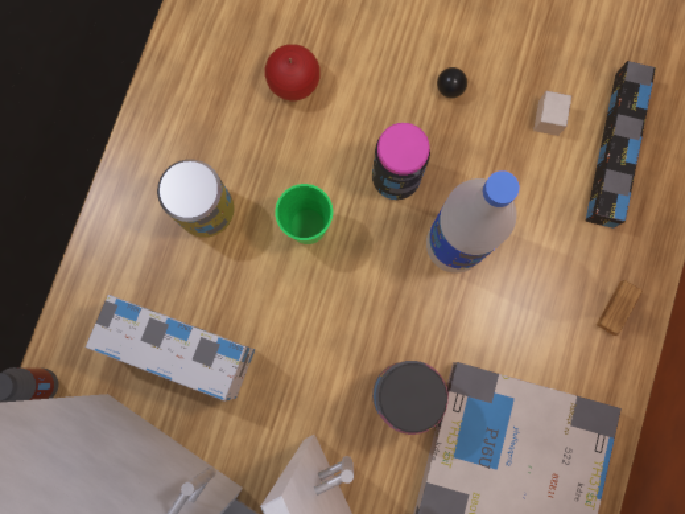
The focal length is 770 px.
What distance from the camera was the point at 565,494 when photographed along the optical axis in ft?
2.949

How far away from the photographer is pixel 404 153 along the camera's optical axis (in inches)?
34.08

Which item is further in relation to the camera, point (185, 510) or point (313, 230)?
point (313, 230)

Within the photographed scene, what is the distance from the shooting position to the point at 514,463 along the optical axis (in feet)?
2.968

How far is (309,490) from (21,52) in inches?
37.03

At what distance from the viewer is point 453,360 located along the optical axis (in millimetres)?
963

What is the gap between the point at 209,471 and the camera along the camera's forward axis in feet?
2.401

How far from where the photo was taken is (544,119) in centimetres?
96.8

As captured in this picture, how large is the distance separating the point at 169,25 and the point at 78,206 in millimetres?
723

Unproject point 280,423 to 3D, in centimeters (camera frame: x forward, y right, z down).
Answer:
(95.2, -7.7, 20.5)

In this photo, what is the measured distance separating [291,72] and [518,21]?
322 mm

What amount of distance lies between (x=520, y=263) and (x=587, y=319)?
10.9cm

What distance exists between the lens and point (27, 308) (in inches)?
61.23

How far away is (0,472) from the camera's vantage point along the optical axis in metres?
0.521

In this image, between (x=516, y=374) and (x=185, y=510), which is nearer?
(x=185, y=510)

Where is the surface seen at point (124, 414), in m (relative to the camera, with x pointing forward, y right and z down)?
(0.911, -0.256, 0.185)
